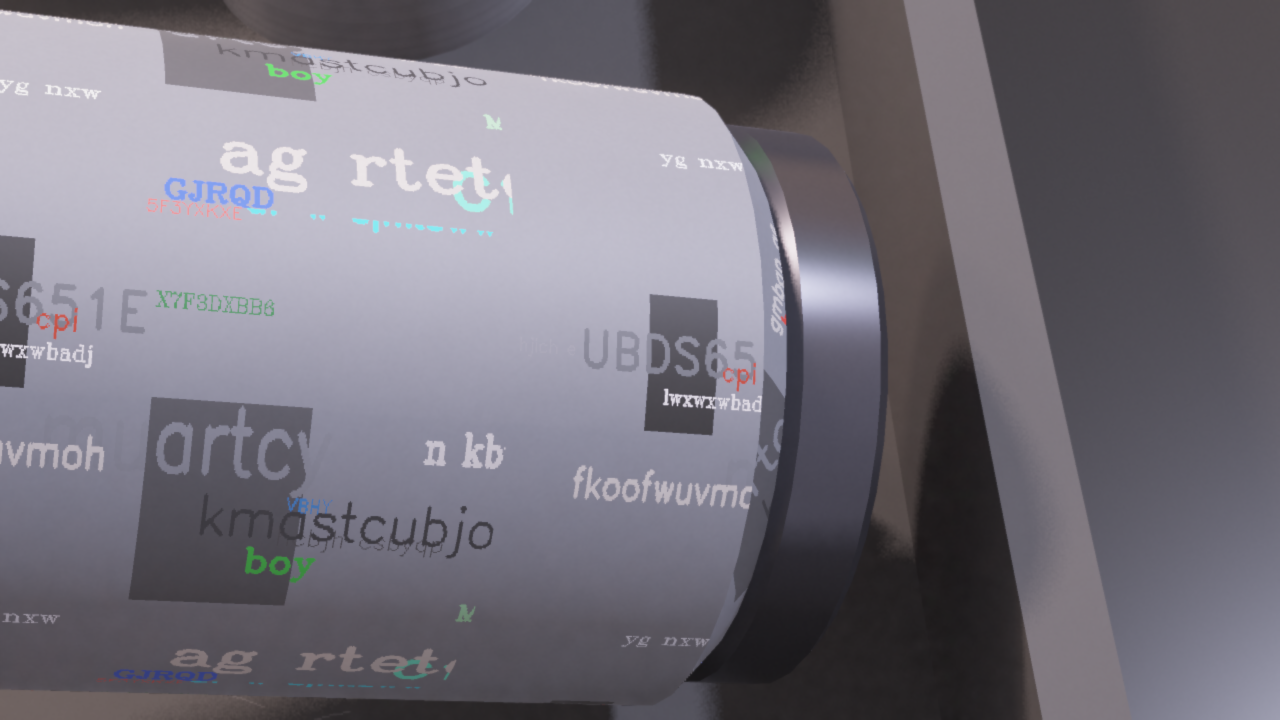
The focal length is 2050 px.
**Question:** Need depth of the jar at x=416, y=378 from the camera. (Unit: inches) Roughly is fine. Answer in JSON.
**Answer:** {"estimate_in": 10}

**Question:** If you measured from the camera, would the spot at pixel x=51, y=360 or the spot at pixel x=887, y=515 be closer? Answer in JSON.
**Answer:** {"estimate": "spot at pixel x=51, y=360"}

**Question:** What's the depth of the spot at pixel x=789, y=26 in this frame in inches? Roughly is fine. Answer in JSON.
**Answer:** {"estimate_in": 17}

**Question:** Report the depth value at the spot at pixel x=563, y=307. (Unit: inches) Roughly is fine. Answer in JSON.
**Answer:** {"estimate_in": 10}

